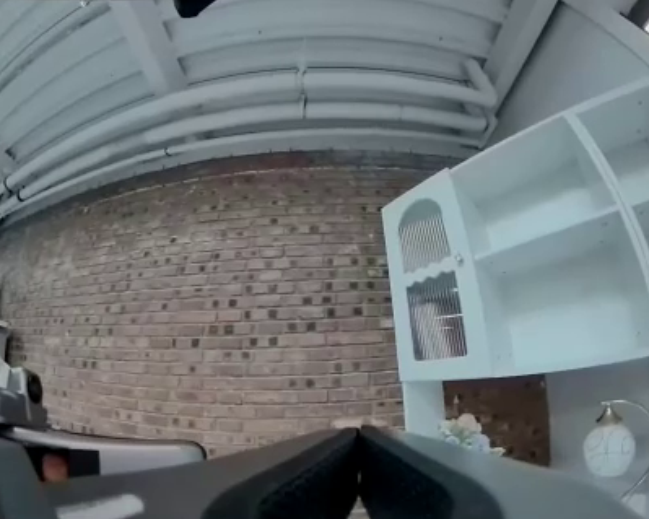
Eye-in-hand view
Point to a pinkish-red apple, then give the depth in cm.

The camera can't see the pinkish-red apple from here.

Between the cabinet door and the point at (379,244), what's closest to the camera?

Of the cabinet door and the point at (379,244), the camera is closer to the cabinet door.

